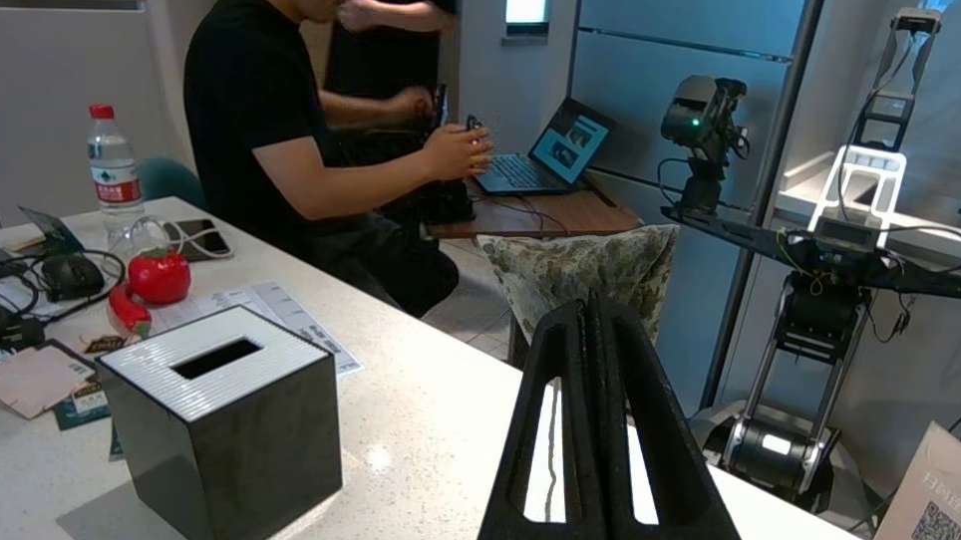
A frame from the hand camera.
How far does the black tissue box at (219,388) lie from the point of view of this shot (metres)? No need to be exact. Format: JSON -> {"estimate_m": 0.48}
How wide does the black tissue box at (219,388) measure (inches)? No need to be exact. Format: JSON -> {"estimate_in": 7}
